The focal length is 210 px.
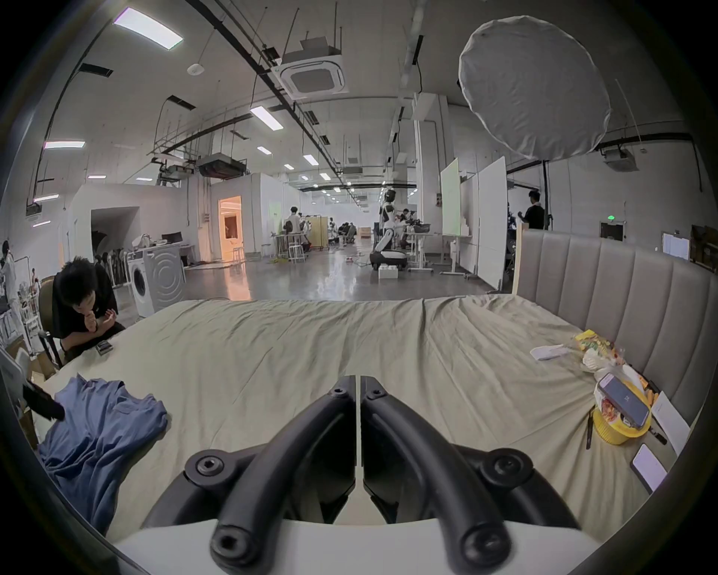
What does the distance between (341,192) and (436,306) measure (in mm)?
7010

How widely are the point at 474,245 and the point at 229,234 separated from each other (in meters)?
7.556

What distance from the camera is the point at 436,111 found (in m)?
4.613

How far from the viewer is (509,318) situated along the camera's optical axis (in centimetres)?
67.9

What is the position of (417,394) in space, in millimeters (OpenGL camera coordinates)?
(120, -219, -391)

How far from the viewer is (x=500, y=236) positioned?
2.273 m

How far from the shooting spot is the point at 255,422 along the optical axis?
31.0 cm

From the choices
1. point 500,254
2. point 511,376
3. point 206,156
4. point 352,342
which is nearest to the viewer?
point 511,376

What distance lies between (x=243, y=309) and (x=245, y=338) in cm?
31.5

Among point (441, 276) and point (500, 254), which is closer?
point (500, 254)

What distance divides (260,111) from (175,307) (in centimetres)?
426.7

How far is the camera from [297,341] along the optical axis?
619 mm

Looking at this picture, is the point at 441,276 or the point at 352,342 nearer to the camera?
the point at 352,342

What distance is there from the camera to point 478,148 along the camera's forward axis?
18.305ft

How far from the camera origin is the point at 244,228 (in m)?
6.380

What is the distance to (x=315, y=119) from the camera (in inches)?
216.93

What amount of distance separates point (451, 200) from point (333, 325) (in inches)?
152.02

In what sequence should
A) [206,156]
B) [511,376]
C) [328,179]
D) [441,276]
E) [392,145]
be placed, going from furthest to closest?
[328,179], [392,145], [206,156], [441,276], [511,376]

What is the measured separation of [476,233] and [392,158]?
202.72 inches

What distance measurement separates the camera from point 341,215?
276.32 inches

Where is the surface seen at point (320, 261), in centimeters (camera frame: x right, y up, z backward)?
(-100.1, 69.2, -542.6)

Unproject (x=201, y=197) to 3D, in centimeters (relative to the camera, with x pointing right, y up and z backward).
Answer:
(-550.3, 315.4, -565.8)

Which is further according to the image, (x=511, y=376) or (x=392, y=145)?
(x=392, y=145)
